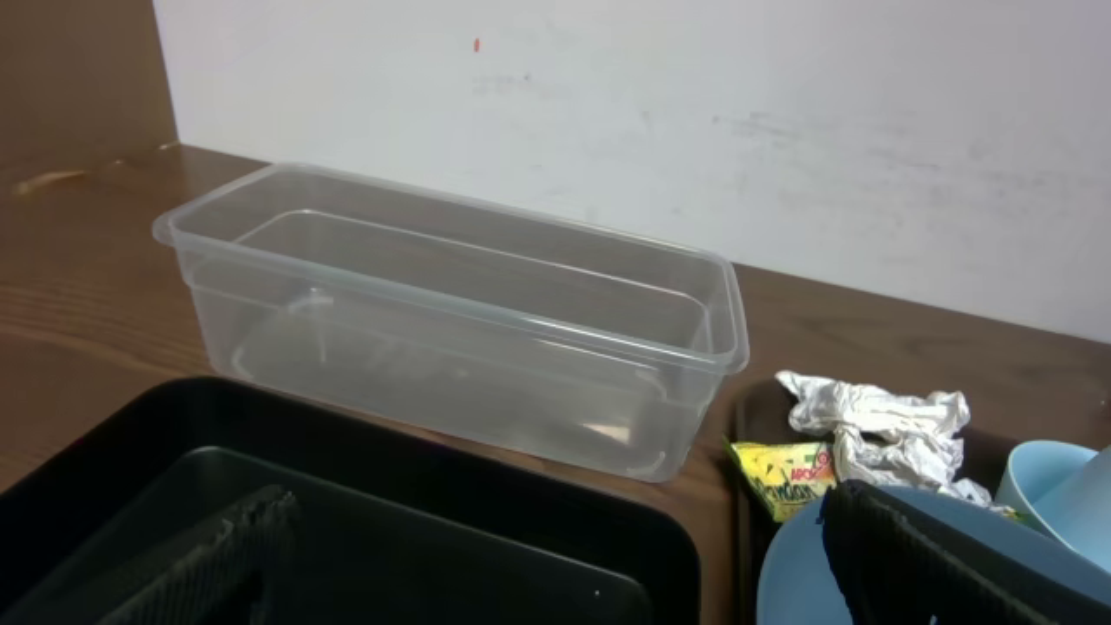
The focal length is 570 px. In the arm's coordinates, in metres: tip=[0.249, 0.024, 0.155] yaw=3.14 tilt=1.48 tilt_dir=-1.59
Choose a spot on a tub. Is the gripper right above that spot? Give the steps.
Tub: pixel (471, 330)
Going straight down, the gripper lands: below the image
Error right in the image ≈ -0.030 m
Error up in the image ≈ 0.178 m
Image right, in the arm's axes = (cos(yaw), sin(yaw)) = (cos(3.14), sin(3.14)) = (-1.000, 0.002)
Image up, in the arm's axes = (-sin(yaw), cos(yaw)) = (-0.002, -1.000)
Move = error right * image right + error up * image up = -0.030 * (-1.000, 0.002) + 0.178 * (-0.002, -1.000) = (0.030, -0.178) m
Target = tip + move = (0.249, 0.024) + (0.030, -0.178) = (0.279, -0.154) m
Distance to move = sqrt(0.030^2 + (-0.178)^2) = 0.181 m
Lined up (within 0.02 m)? 0.181 >= 0.02, so no
